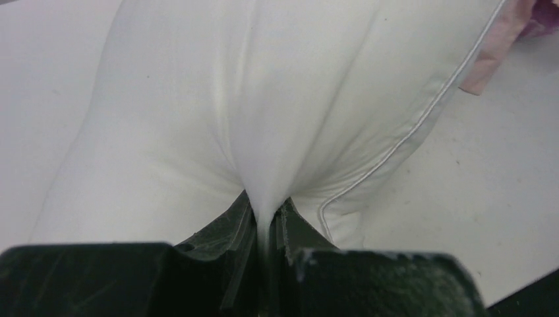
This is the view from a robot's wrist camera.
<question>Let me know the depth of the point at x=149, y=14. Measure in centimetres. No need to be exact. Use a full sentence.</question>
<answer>The distance from the camera to the point at x=149, y=14 is 28 cm.</answer>
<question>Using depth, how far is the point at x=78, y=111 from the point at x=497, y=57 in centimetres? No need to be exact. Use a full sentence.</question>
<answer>The 3D distance between the point at x=78, y=111 and the point at x=497, y=57 comes to 60 cm.</answer>
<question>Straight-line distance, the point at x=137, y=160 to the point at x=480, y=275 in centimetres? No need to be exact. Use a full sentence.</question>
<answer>The vector from the point at x=137, y=160 to the point at x=480, y=275 has a length of 44 cm.</answer>
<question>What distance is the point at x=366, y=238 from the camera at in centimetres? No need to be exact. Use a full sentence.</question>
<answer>The estimated depth of the point at x=366, y=238 from the camera is 38 cm.</answer>
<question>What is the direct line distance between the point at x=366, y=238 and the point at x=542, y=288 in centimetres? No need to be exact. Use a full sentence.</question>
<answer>The point at x=366, y=238 and the point at x=542, y=288 are 23 cm apart.</answer>
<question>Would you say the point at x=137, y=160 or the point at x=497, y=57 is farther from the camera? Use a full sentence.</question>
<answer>From the camera's viewpoint, the farther of the point at x=137, y=160 and the point at x=497, y=57 is the point at x=497, y=57.</answer>
